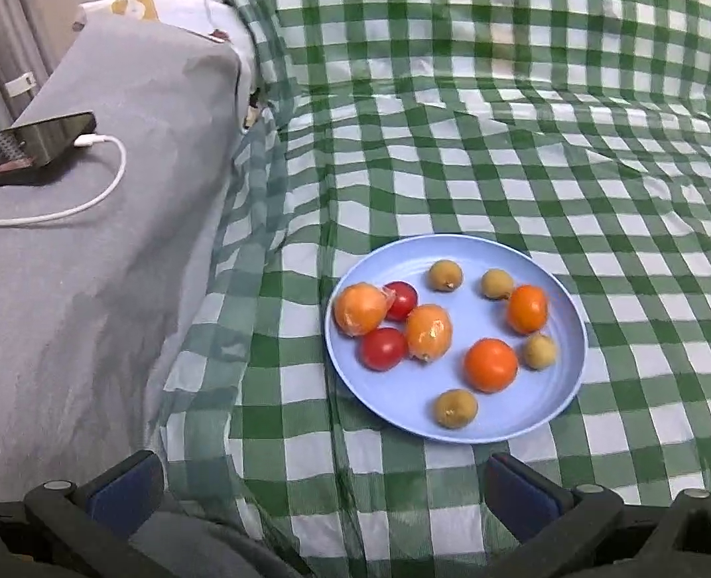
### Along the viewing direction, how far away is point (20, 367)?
0.211 metres

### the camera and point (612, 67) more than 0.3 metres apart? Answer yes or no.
yes

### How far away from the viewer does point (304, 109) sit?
0.635 metres

